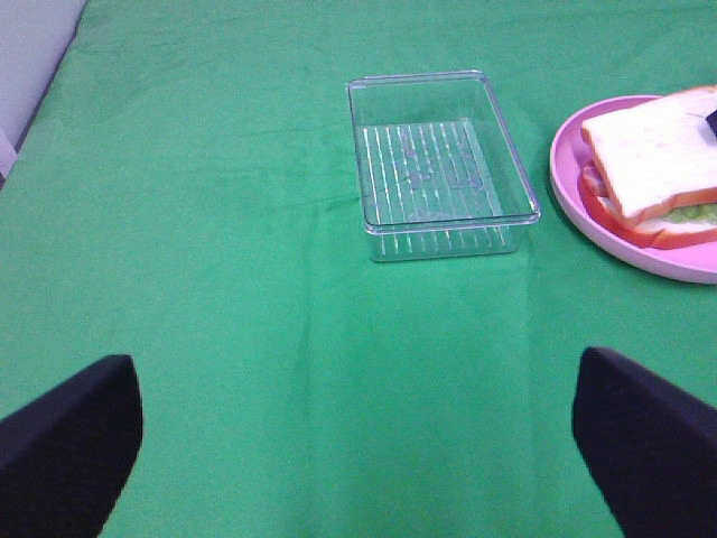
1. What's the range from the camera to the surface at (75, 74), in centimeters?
61.4 cm
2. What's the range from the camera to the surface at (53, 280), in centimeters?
43.8 cm
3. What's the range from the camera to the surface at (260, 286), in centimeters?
43.2 cm
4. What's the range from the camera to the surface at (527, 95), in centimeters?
58.2 cm
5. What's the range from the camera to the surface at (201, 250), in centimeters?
45.6 cm
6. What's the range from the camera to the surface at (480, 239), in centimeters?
44.8 cm
